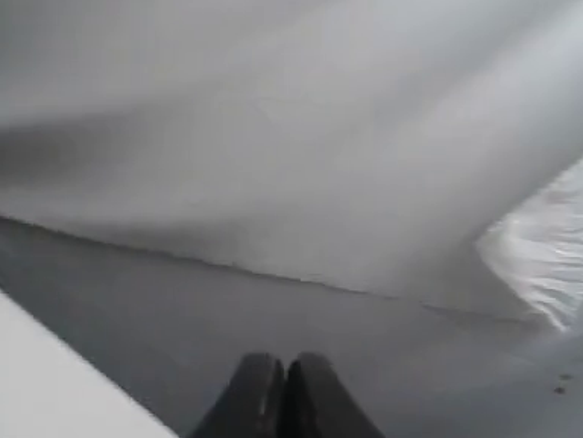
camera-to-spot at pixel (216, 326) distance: 1084 millimetres.
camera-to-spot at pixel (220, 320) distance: 1080 millimetres.
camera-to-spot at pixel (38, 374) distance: 706 millimetres.
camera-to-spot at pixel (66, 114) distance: 1080 millimetres.
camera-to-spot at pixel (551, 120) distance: 882 millimetres.
